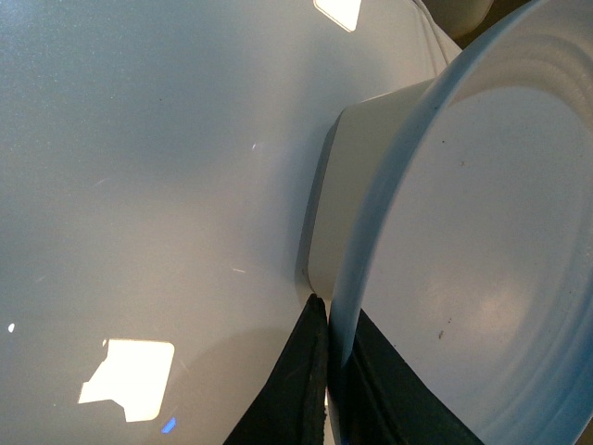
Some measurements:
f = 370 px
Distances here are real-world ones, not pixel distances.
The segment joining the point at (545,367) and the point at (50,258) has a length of 34.0 cm.
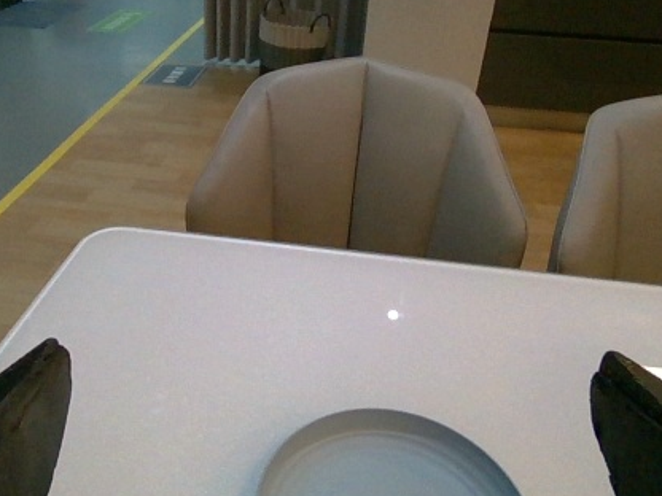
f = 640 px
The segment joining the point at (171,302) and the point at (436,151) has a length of 43.9 cm.
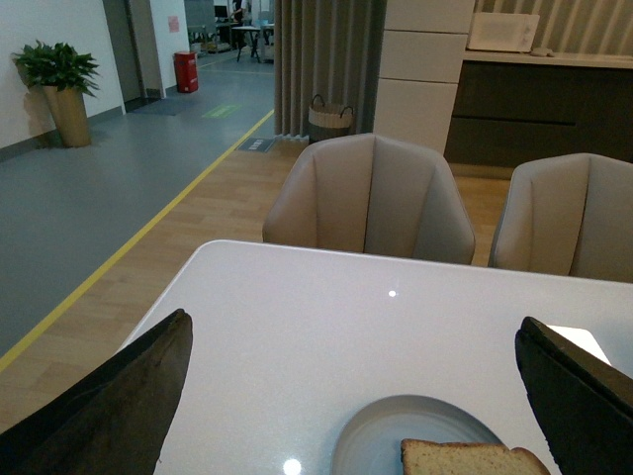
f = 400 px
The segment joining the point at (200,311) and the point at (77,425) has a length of 61.7 cm.
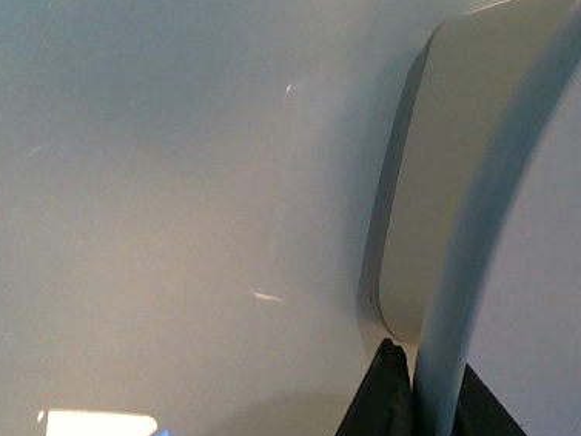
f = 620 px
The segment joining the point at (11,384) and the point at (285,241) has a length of 17.0 cm.
